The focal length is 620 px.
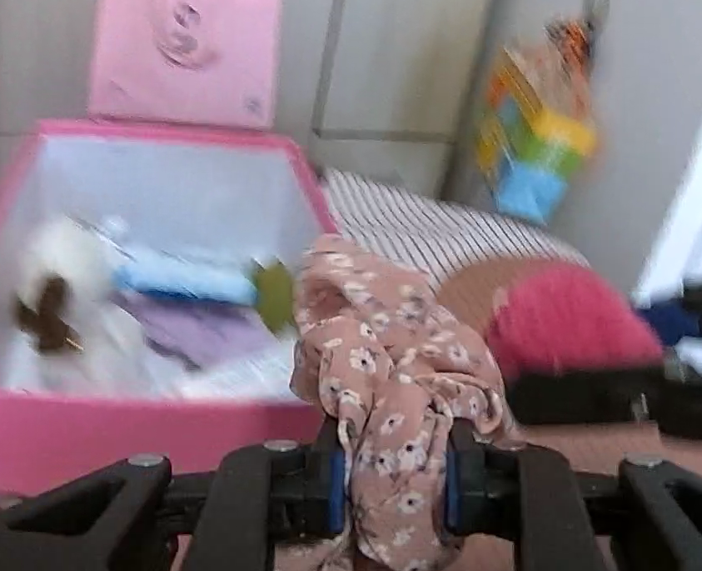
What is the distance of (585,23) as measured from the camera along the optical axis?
978 millimetres

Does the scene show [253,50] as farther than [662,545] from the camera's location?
Yes

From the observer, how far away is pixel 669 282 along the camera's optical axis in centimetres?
92.3

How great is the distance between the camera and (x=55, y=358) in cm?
35.3

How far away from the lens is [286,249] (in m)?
0.497

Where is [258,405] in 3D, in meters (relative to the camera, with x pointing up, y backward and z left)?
(-0.046, -0.237, 0.036)

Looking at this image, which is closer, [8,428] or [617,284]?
[8,428]

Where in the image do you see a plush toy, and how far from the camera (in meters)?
[58, 284], 0.351 meters

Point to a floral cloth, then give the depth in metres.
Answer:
(383,359), 0.144 metres

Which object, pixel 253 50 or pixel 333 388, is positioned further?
pixel 253 50

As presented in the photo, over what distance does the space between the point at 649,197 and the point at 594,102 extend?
216 mm

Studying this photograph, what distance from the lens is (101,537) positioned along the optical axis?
73 millimetres

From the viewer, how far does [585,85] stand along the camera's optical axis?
0.985 meters

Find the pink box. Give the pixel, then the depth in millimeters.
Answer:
(117, 426), 226 millimeters

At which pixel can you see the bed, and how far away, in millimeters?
(450, 226), 683 millimeters

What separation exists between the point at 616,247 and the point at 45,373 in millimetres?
871

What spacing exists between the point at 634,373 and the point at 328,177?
0.613 m

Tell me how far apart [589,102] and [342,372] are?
100.0cm

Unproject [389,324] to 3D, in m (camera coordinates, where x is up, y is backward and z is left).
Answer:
(-0.010, -0.158, -0.010)

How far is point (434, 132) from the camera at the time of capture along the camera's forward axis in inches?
55.03

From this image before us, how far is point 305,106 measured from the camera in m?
1.241
